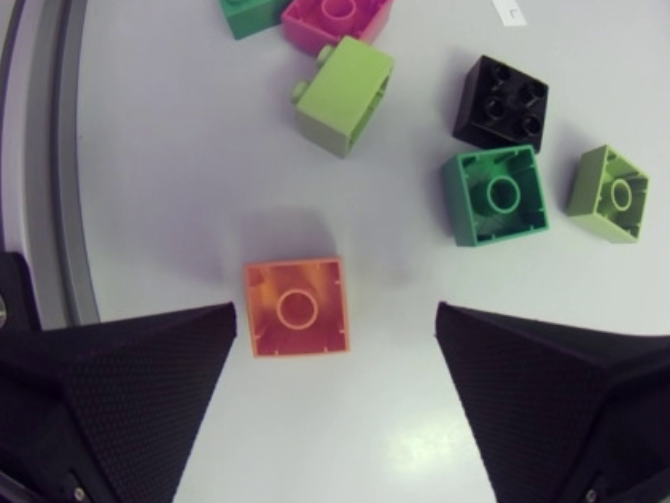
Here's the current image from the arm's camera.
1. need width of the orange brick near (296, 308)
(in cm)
It measures about 3.2 cm.
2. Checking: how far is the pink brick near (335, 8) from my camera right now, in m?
It's 0.124 m away.
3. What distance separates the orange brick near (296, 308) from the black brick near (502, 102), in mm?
It comes to 103 mm.
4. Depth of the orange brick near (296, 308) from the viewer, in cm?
The depth is 11.6 cm.
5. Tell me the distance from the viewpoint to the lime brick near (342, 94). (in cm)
About 10.8 cm.
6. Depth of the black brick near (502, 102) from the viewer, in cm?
I'd estimate 11.8 cm.
